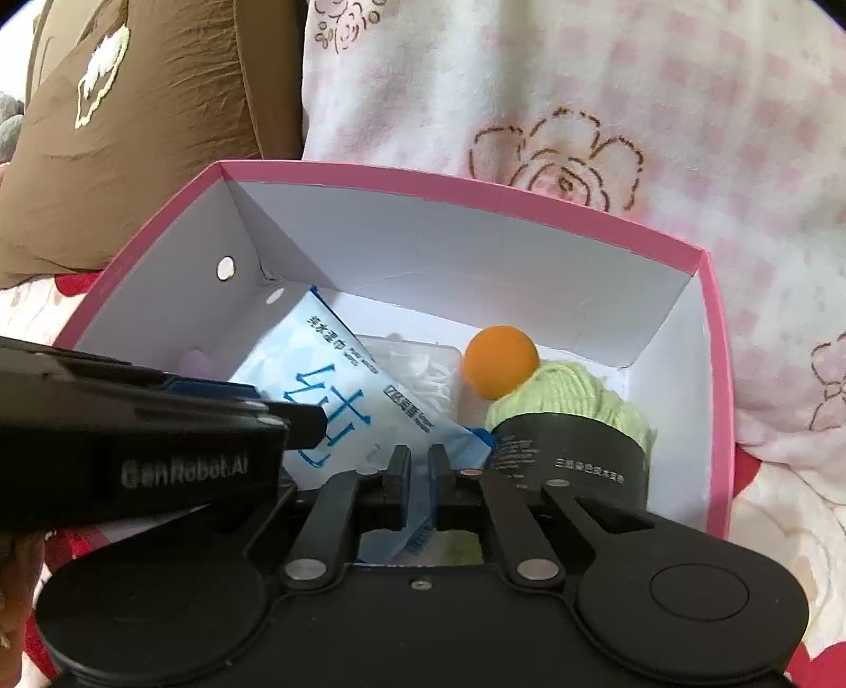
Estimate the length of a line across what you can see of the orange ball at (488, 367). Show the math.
Actual size ≈ 3.8 cm
Edge pixels: (468, 385), (527, 336)
Size in pixels = sqrt((527 - 468)^2 + (385 - 336)^2) = 77 px
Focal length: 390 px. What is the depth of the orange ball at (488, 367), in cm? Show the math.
Distance from the camera = focal length * actual size / size in pixels = 390 * 3.8 / 77 = 19.2 cm
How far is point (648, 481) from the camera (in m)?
0.14
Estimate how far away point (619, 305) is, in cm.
18.5
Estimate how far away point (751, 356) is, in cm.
15.7
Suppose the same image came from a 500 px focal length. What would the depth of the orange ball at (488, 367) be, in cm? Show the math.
Distance from the camera = focal length * actual size / size in pixels = 500 * 3.8 / 77 = 24.7 cm
